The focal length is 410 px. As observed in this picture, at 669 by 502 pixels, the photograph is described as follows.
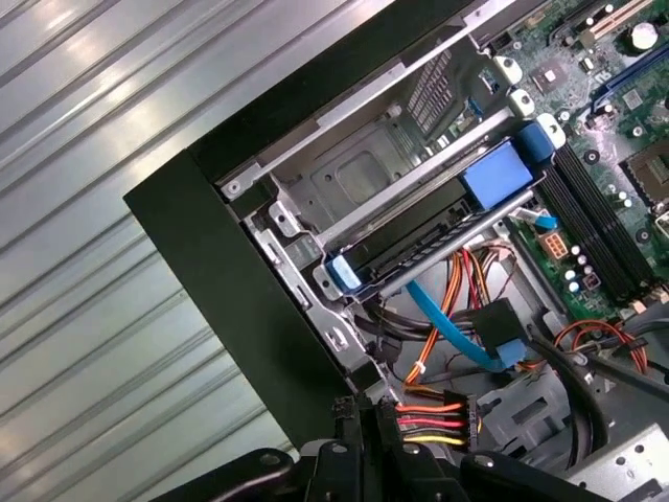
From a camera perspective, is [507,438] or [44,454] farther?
[44,454]

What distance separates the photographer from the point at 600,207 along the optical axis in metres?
0.323

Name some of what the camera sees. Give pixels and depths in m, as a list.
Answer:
- flat dark-grey blue-railed disk (418,227): 0.196 m

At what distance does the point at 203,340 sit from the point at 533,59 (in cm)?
35.9

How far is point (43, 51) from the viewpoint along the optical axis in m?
0.351

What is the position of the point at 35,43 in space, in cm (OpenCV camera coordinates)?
(-25.6, -18.2, 35.0)

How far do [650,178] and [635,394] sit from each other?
0.175 m

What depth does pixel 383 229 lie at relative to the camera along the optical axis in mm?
197

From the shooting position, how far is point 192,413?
36.0 cm

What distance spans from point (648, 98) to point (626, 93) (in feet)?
0.058

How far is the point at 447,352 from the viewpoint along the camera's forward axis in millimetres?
348

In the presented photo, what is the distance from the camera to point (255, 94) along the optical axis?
35.1cm

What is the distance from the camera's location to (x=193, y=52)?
0.351 m

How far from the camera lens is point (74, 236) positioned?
0.360 metres

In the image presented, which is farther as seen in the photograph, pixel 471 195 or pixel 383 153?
pixel 383 153

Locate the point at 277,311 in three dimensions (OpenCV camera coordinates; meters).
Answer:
(-0.025, 0.024, 0.179)

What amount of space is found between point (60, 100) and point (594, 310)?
0.482 meters

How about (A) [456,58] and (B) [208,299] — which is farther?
(A) [456,58]
